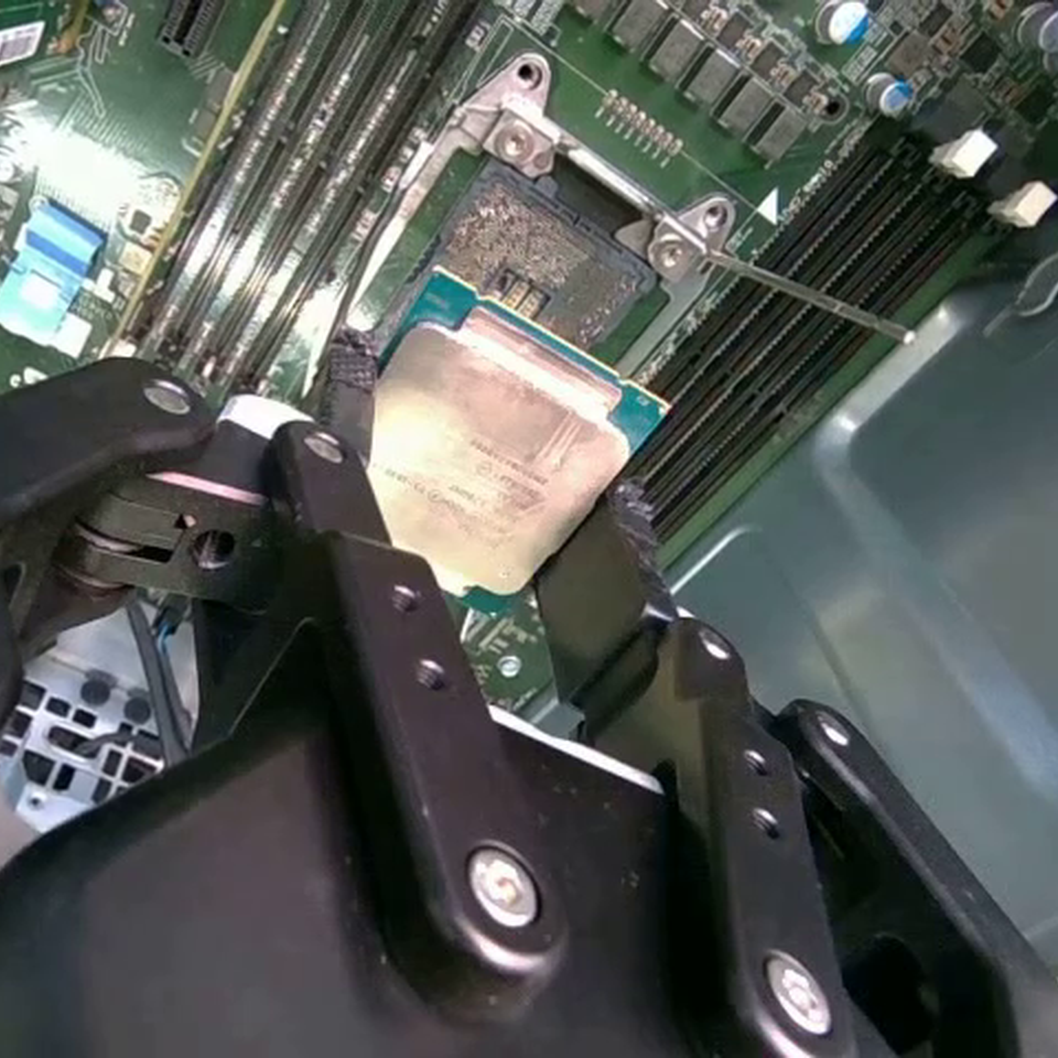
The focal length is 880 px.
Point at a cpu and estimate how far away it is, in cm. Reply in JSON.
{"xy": [503, 441], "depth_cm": 14.1}
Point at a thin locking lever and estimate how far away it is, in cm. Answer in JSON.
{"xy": [810, 298], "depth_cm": 21.5}
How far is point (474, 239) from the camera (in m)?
0.21
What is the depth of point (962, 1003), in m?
0.08
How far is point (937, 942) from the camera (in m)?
0.09
